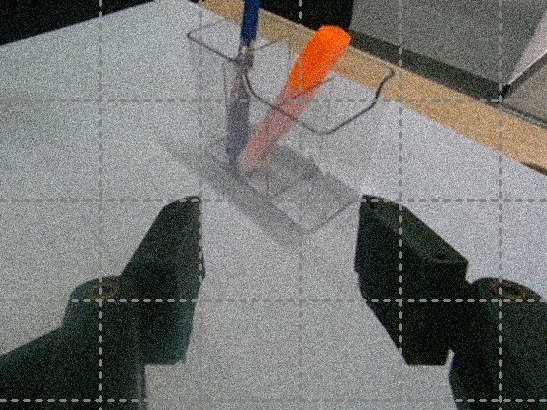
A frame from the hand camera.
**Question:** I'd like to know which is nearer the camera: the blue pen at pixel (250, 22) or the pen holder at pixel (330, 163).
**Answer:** the pen holder

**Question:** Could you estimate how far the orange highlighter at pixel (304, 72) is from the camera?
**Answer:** ~230mm

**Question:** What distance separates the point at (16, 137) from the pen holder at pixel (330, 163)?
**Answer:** ~296mm

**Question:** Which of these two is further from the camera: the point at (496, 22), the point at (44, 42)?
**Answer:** the point at (496, 22)

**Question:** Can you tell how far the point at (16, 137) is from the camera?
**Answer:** ~328mm

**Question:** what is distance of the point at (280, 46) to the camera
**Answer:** ~255mm

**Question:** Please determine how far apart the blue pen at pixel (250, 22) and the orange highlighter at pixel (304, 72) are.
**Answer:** ~70mm

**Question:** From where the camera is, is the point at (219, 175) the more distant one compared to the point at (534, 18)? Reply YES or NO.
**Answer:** NO

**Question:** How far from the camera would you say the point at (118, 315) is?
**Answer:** ~59mm

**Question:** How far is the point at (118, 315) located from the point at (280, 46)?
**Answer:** ~235mm

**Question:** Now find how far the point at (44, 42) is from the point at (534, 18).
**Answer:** ~1544mm

